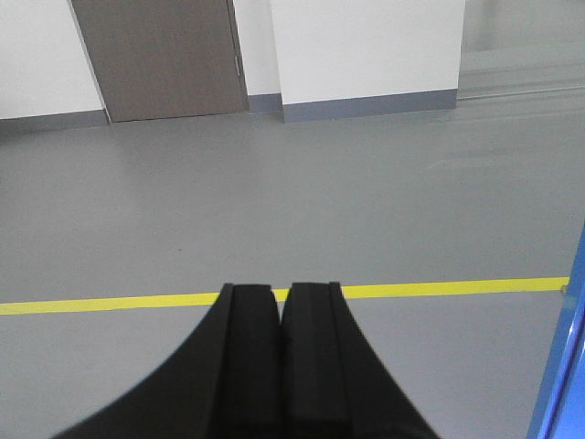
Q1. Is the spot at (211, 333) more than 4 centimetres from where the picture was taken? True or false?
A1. True

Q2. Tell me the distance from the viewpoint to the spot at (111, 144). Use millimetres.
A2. The spot at (111, 144) is at a depth of 2675 millimetres.

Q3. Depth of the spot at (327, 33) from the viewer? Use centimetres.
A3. From where the picture was taken, the spot at (327, 33) is about 236.7 centimetres away.

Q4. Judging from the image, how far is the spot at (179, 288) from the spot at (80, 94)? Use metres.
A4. Taking depth into account, the spot at (179, 288) and the spot at (80, 94) are 1.933 metres apart.

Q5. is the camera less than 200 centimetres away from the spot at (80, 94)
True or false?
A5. False

